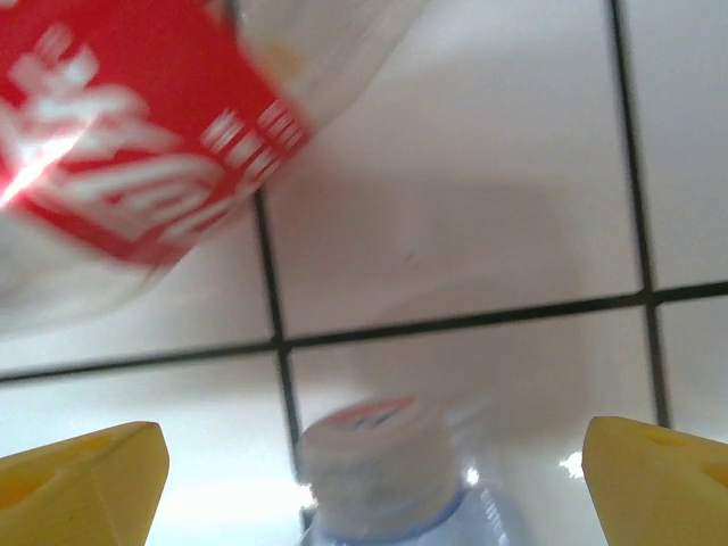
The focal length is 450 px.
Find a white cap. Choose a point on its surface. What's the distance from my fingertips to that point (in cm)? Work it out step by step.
Where the fingertips would meet: at (373, 443), depth ≈ 9.3 cm
White cap: at (380, 463), depth ≈ 12.6 cm
Ahead = object depth - fingertip depth = 12.6 - 9.3 = 3.3 cm
Right of the fingertips ≈ 0.3 cm
Down from the fingertips ≈ 1.8 cm
Distance = √(ahead² + right² + down²) = √(3.3² + 0.3² + 1.8²) = 3.8 cm
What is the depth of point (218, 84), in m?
0.07
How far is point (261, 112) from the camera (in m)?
0.08
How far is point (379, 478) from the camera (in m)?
0.13
